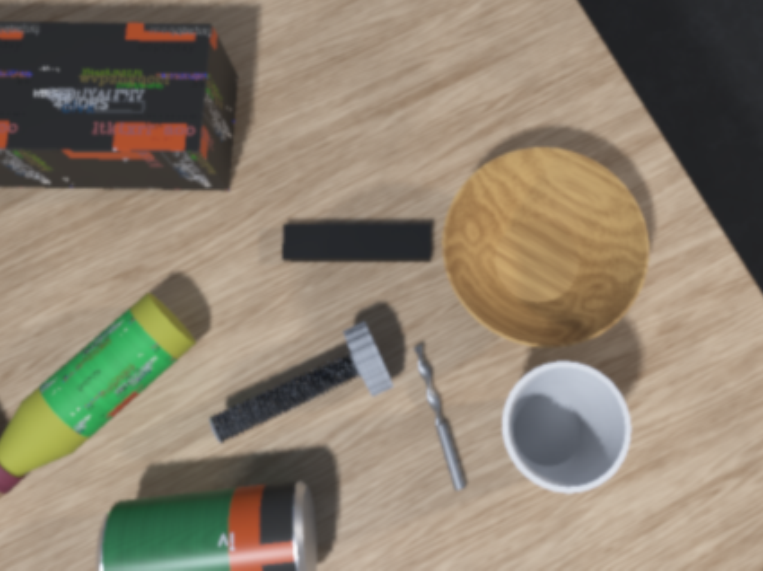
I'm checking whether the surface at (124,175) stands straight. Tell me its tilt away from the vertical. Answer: 0°
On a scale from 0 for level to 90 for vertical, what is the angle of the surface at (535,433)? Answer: 0°
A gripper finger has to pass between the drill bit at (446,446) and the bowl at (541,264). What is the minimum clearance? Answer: 5cm
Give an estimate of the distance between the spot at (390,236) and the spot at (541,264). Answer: 11cm
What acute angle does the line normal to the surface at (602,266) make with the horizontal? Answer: 41°
